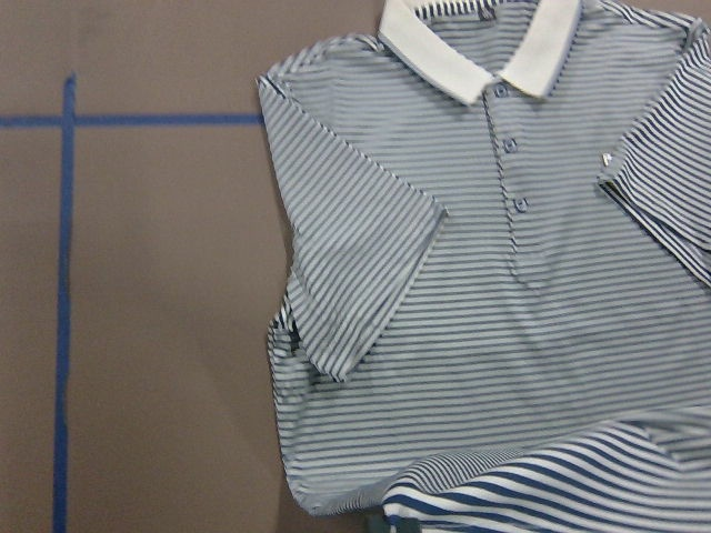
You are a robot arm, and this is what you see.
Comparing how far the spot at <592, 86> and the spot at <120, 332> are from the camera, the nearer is the spot at <120, 332>.
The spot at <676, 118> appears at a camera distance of 18.9 inches.
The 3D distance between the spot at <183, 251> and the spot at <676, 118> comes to 18.0 inches.
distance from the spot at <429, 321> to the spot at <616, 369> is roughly 6.5 inches
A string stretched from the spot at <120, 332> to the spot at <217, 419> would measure 4.0 inches.
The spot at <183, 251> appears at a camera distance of 16.3 inches.
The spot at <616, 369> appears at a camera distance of 17.1 inches.
